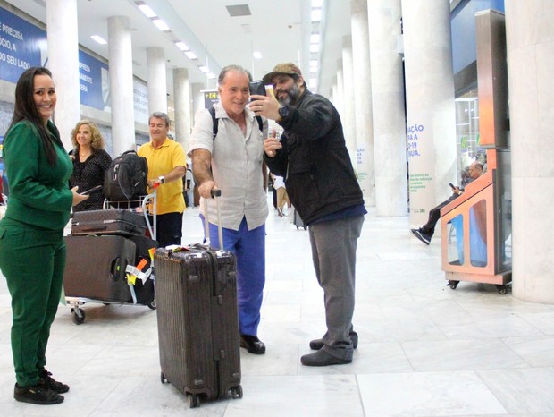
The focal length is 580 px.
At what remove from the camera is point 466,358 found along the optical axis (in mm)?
3707

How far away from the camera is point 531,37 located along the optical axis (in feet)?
16.3

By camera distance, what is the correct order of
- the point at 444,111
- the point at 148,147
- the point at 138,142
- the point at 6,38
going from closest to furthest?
1. the point at 148,147
2. the point at 444,111
3. the point at 6,38
4. the point at 138,142

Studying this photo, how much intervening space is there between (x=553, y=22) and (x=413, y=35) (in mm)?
6751

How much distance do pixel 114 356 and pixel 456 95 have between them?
14501 millimetres

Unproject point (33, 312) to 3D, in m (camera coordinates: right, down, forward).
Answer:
(-1.30, 0.55, 3.11)

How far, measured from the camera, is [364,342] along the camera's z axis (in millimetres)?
4191

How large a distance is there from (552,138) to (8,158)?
4.19m

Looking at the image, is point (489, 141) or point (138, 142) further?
point (138, 142)

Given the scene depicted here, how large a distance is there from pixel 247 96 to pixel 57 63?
505 inches

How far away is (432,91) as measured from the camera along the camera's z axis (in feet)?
36.9

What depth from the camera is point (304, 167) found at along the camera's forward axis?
363 cm

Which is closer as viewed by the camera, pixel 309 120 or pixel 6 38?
pixel 309 120

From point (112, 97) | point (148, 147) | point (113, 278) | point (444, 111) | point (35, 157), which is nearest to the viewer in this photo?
point (35, 157)

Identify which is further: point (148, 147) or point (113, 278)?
point (148, 147)

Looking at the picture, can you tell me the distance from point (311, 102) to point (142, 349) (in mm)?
2114

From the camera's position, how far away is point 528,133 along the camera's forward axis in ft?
16.6

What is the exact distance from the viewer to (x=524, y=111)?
507 centimetres

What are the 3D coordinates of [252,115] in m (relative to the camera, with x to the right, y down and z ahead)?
(-0.16, -0.62, 3.90)

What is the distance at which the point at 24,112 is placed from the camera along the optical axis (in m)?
3.14

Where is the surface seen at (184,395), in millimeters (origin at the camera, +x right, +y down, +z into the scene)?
(-510, 1027, 3223)

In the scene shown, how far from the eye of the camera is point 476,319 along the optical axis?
4703 mm

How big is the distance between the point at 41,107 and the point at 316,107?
1552mm
